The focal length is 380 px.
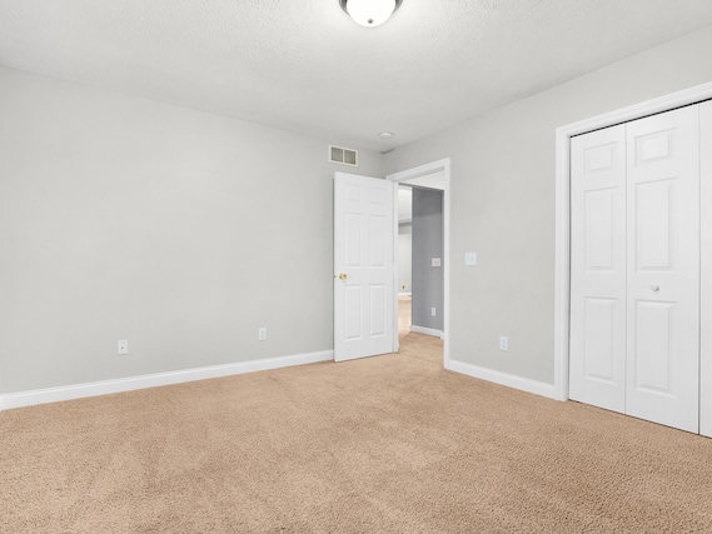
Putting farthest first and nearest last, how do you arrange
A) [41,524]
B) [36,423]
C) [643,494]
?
[36,423]
[643,494]
[41,524]

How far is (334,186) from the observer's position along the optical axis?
174 inches

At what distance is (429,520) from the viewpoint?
63.1 inches

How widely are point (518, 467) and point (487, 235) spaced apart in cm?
222

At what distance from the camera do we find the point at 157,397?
3081 millimetres

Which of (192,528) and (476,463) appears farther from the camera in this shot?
(476,463)

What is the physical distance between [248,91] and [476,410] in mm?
3197

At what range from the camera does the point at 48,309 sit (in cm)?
291

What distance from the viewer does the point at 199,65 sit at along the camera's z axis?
2.80m

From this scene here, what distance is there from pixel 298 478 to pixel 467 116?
353cm

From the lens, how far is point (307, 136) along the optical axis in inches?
171

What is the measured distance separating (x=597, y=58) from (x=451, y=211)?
68.6 inches

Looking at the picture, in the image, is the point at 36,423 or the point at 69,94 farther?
the point at 69,94

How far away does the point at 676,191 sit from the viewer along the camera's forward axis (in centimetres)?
264

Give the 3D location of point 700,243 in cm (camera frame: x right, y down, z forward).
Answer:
(220, -15, 254)

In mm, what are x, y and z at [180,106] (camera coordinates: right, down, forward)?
(-1646, -1501, 3508)

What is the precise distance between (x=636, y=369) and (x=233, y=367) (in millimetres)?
3394

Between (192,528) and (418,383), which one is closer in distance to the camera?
(192,528)

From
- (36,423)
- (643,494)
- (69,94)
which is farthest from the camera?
(69,94)

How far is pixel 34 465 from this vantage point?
77.6 inches

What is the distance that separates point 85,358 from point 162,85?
234 centimetres

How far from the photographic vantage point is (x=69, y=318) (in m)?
2.99

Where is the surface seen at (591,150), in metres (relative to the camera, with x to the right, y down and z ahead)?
(1.83, -0.91, 3.05)
